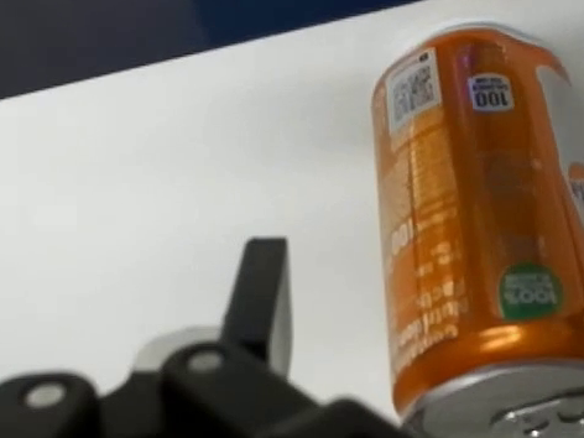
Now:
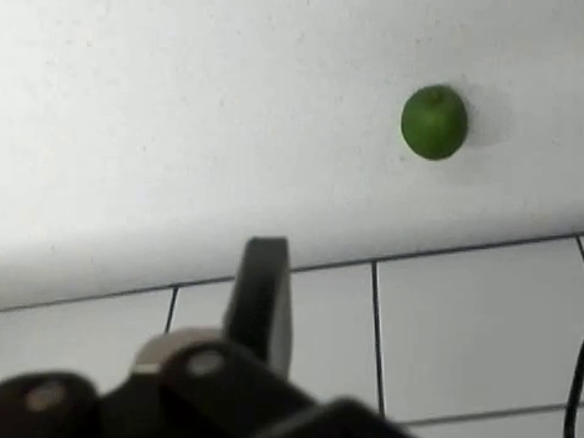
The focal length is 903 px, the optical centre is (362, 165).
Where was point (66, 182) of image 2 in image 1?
out of view
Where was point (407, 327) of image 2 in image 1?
out of view
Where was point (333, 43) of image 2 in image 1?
out of view
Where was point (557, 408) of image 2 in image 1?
out of view
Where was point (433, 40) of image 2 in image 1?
out of view
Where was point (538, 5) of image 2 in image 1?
out of view
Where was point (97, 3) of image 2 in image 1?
out of view
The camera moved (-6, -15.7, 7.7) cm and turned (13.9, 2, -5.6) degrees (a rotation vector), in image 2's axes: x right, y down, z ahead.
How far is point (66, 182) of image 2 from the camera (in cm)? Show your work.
Same point in image 1: out of view, so can't triangulate
Depth by eye ≈ 84.0 cm
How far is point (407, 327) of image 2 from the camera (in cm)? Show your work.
Same point in image 1: out of view, so can't triangulate
Depth by eye ≈ 82.5 cm
